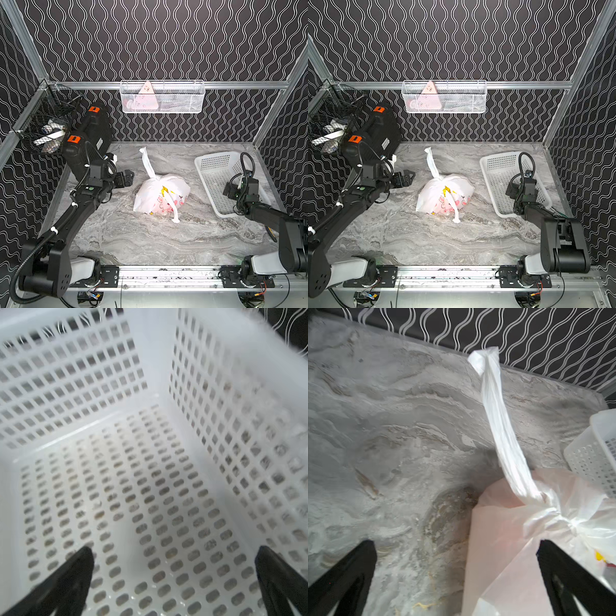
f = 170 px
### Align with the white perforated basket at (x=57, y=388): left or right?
left

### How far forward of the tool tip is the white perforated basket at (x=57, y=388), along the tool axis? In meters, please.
0.151

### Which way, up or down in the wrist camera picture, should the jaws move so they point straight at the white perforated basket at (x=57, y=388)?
up

